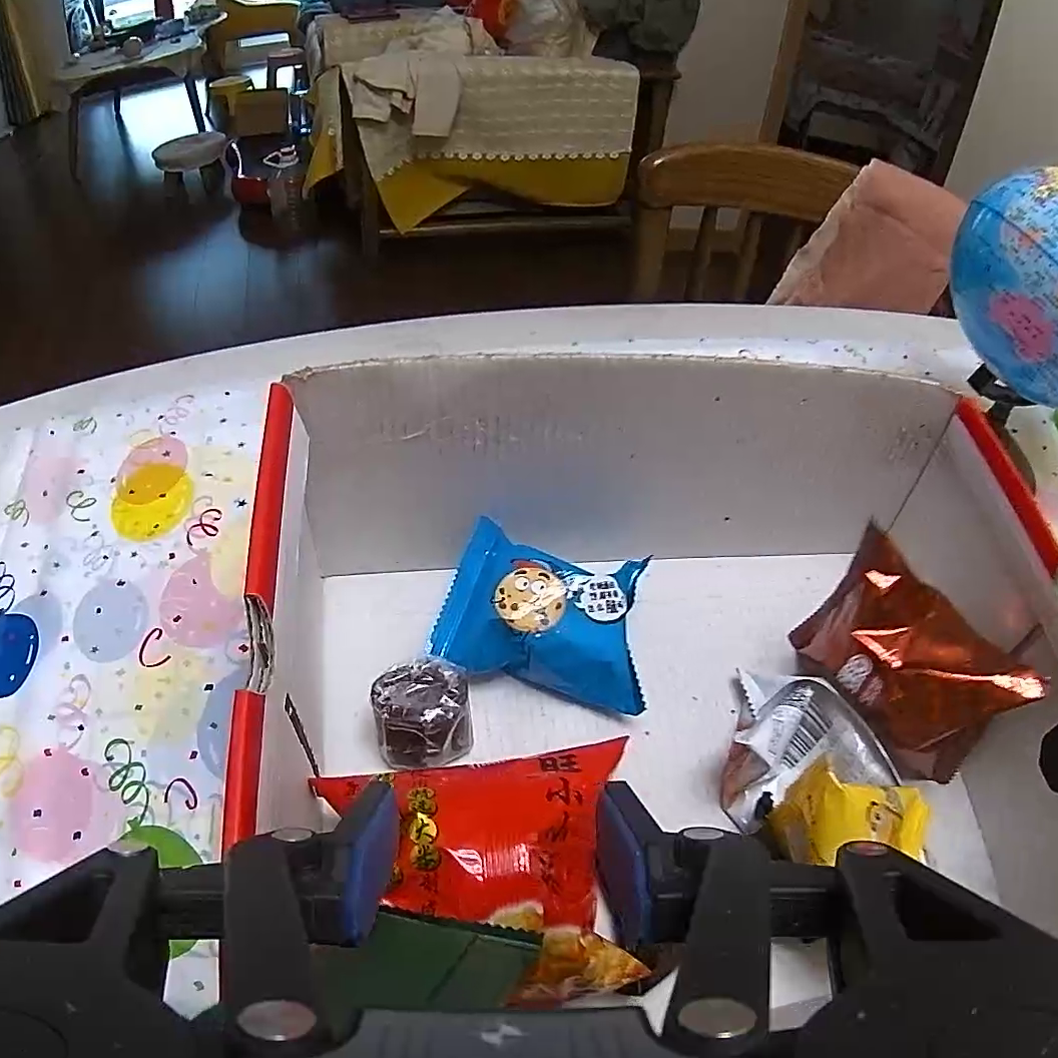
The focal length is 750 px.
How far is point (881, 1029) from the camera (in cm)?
5.3
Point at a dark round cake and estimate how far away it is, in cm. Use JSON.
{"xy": [422, 712], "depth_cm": 25.3}
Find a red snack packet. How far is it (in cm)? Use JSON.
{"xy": [495, 824], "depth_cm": 20.0}
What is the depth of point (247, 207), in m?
2.084
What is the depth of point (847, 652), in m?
0.245
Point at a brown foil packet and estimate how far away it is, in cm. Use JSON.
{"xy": [907, 653], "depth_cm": 23.8}
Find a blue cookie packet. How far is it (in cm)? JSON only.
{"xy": [541, 623], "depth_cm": 27.1}
